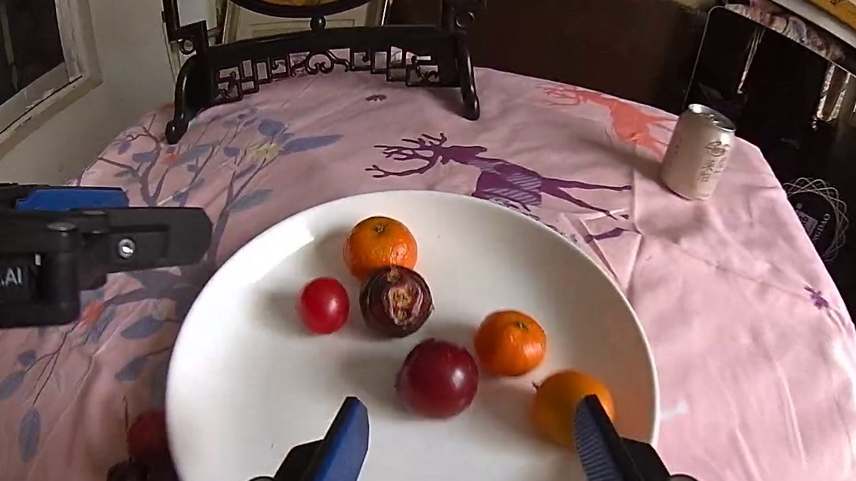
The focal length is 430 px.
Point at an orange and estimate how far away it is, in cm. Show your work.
Pixel: (508, 342)
Edge pixels: (474, 342), (546, 342)
Apparent size = 546 - 474 = 72 px
True size ≈ 3.7 cm
Depth = focal length * true size / apparent size = 430 * 3.7 / 72 = 22.1 cm
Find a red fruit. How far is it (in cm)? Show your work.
Pixel: (436, 383)
Edge pixels: (402, 365), (475, 394)
Apparent size = sqrt((475 - 402)^2 + (394 - 365)^2) = 79 px
True size ≈ 3.6 cm
Depth = focal length * true size / apparent size = 430 * 3.6 / 79 = 19.6 cm
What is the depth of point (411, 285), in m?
0.231
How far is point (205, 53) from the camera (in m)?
0.387
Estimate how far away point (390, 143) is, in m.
0.392
